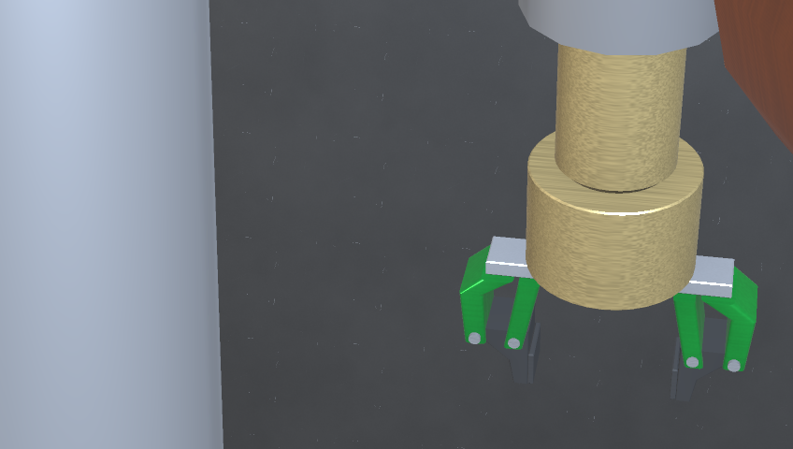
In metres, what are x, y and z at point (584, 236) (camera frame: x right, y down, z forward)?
(0.065, 0.004, 0.582)

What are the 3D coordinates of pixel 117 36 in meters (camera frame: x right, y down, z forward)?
(-0.050, -0.034, 0.303)

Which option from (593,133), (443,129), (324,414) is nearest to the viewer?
(593,133)

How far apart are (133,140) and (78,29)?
0.079 feet

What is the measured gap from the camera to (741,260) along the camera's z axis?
0.914m

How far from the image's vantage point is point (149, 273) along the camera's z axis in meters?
0.321

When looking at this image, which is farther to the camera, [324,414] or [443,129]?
[324,414]

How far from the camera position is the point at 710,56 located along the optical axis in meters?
0.880

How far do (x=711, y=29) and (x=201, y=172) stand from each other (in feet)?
0.842

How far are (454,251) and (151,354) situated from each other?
0.610m

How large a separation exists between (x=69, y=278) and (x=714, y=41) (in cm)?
61.6

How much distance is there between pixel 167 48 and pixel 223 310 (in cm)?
65.3

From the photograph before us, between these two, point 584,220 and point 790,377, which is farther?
point 790,377

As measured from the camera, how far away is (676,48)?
1.759 feet

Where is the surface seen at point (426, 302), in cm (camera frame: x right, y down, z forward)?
(1.7, 4.3, 94.3)

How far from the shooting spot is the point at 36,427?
322 millimetres

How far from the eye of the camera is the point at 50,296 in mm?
313

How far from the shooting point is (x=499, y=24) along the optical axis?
887 mm

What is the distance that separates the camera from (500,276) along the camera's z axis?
62.6 cm

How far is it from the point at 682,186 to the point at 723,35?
0.280 m

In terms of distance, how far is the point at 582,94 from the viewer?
56.4cm

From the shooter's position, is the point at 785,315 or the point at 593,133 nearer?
the point at 593,133

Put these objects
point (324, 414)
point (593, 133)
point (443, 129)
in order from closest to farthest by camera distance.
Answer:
point (593, 133) → point (443, 129) → point (324, 414)
